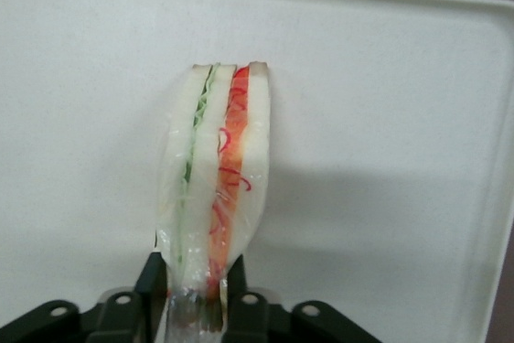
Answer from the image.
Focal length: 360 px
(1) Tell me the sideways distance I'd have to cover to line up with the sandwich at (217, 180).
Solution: right by 0.9 centimetres
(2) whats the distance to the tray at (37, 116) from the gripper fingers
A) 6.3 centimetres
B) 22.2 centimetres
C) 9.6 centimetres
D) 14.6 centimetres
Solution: D
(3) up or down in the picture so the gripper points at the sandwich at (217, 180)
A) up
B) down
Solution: A
